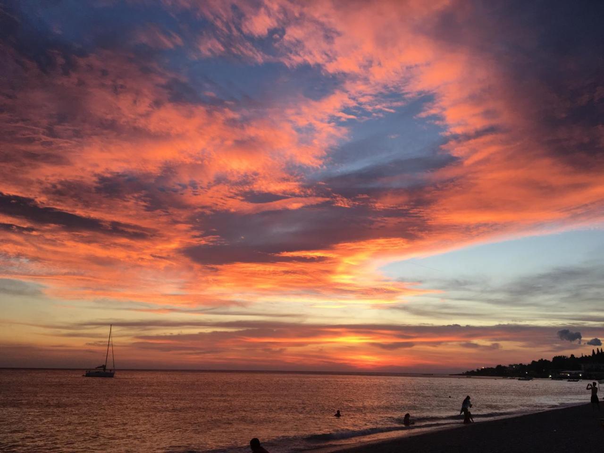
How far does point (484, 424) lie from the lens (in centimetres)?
3584

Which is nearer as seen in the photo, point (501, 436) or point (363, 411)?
point (501, 436)

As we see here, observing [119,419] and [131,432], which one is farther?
[119,419]

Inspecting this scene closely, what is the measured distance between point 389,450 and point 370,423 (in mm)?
26443

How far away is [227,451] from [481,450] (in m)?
18.6

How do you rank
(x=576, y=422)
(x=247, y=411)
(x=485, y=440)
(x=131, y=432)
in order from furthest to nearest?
1. (x=247, y=411)
2. (x=131, y=432)
3. (x=576, y=422)
4. (x=485, y=440)

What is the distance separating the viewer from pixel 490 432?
3042cm

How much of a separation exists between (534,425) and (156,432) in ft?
115

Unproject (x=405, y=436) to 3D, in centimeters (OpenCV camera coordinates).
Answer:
(816, 1664, 3375)

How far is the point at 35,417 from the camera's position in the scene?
57.6m

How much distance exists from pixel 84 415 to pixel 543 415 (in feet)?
192

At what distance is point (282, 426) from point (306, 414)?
48.8 feet

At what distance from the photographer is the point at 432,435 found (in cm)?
3148

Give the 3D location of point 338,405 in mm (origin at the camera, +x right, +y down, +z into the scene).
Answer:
(6665, 32978, 78750)

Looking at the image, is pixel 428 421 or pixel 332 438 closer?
pixel 332 438

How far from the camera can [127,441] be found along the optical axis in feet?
125

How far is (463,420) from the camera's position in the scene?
48.3m

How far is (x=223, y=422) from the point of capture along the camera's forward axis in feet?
171

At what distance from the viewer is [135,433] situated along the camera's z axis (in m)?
43.1

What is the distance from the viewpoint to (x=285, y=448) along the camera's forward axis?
33.1 meters

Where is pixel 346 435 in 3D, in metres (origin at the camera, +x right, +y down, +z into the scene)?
(4.10, 19.44, 39.62)

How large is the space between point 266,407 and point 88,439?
3671cm

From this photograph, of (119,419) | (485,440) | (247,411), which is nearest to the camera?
(485,440)
